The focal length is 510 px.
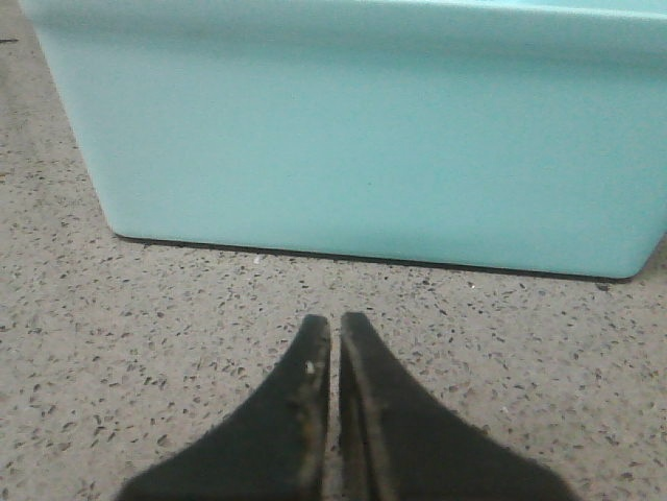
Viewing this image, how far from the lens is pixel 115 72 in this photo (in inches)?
6.72

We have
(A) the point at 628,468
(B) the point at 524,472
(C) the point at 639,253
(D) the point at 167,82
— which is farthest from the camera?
(C) the point at 639,253

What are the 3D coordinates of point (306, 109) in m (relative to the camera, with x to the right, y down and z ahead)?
(-0.009, -0.040, 0.172)

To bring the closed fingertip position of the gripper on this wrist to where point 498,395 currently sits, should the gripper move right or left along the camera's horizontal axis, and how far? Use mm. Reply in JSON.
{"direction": "right", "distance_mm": 54}

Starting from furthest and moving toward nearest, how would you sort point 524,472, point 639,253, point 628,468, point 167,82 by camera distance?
point 639,253
point 167,82
point 628,468
point 524,472

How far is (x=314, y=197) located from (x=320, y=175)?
1.1 cm

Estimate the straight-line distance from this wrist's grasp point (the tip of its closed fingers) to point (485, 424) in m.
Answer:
0.068

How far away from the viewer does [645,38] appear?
0.489 feet

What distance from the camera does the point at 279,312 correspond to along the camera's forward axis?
0.193 metres

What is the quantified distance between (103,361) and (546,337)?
0.507 feet

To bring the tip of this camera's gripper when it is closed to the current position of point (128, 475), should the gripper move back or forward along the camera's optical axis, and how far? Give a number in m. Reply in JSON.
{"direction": "forward", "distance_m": 0.025}

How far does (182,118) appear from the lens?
17.9 cm

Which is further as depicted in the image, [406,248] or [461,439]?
[406,248]

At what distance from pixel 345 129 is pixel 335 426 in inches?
4.00

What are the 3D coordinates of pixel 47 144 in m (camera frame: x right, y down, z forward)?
(-0.163, -0.048, 0.295)

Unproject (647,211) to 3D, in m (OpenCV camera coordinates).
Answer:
(0.113, -0.007, 0.187)

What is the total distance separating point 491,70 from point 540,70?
0.015 m

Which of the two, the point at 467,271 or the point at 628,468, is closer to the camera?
the point at 628,468

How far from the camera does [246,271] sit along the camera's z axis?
0.692 ft

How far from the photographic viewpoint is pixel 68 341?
17.9cm

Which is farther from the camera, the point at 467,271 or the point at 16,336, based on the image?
the point at 467,271

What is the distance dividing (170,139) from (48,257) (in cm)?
7.9

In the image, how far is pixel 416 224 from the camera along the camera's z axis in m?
0.201

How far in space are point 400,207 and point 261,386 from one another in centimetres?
12.5

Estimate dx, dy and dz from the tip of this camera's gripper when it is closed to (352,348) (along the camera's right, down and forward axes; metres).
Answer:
(0.004, -0.011, -0.022)

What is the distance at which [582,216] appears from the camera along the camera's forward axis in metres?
0.191

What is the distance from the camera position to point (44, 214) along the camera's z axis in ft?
0.782
